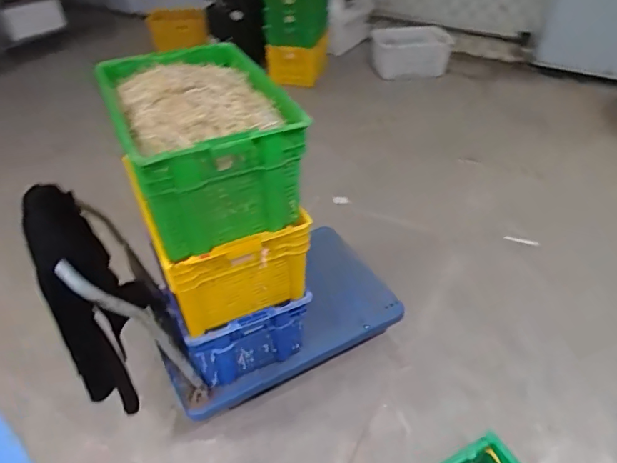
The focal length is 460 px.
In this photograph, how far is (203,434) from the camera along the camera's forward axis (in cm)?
164.9

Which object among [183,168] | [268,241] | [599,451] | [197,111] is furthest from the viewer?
[599,451]

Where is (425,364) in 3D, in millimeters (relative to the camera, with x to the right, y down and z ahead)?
(478, 542, 1888)

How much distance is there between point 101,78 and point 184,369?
91.9cm

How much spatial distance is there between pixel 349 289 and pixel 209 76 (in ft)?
3.426

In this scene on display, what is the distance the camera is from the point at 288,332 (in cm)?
159.0

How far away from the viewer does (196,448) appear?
159.1cm

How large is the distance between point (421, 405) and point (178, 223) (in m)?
1.199

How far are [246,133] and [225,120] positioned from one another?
10.6 cm

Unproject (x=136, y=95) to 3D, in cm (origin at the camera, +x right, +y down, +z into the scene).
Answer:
(-42.7, -33.8, 115.4)

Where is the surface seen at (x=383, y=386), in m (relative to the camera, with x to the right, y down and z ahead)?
(0.291, 0.603, 1.809)

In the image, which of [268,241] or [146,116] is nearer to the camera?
[146,116]

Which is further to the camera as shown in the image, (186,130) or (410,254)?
(410,254)

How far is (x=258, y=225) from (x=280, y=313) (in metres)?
0.343

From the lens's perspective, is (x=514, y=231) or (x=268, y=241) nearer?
(x=268, y=241)

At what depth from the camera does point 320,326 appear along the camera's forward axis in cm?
180.1

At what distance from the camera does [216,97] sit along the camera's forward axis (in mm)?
1146

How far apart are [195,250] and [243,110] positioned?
366 mm

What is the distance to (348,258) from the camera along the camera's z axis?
6.709 ft

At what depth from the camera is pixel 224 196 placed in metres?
1.082

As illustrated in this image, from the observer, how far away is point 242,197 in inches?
43.82

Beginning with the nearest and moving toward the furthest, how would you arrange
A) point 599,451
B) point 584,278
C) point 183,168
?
point 183,168 < point 599,451 < point 584,278

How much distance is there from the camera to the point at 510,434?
1.671m
